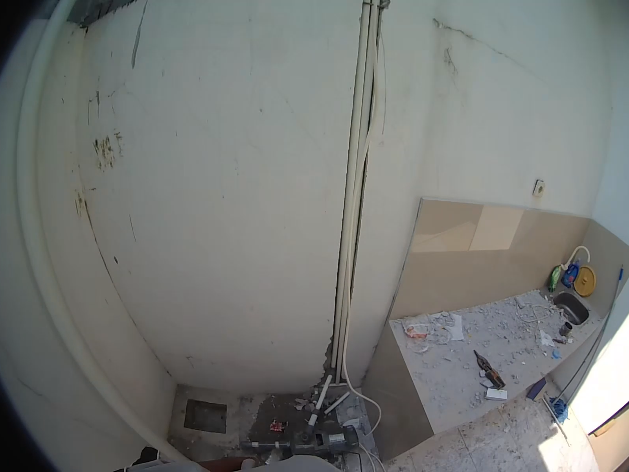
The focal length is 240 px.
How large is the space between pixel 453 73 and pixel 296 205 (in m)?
0.687

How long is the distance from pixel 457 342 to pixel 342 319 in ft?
1.782

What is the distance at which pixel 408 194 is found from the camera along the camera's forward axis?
744 millimetres

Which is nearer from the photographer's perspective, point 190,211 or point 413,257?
point 190,211

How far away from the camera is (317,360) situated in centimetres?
118.5

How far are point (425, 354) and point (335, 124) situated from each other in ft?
3.037

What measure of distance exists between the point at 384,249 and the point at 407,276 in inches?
24.96

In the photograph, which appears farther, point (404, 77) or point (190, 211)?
point (190, 211)

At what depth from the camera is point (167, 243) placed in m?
0.807

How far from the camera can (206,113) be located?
0.593 m

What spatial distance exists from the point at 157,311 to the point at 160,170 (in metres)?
0.728

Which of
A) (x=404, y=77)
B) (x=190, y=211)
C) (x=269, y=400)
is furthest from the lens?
(x=269, y=400)

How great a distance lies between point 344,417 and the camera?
120.9 centimetres

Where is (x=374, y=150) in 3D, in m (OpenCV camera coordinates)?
(0.178, -0.258, 0.683)

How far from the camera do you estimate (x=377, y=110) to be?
62.4 cm

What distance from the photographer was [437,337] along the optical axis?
2.977 ft

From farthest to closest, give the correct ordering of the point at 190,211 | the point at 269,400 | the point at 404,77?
the point at 269,400
the point at 190,211
the point at 404,77

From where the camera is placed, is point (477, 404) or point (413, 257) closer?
point (477, 404)

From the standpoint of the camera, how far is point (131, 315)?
100.4 centimetres

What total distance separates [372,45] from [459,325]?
1.201 meters

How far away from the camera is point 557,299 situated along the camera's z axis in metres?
0.993

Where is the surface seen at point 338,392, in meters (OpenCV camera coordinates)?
(0.131, 1.026, 1.346)

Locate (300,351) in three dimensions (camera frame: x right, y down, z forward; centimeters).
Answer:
(-8.3, 58.9, 114.4)
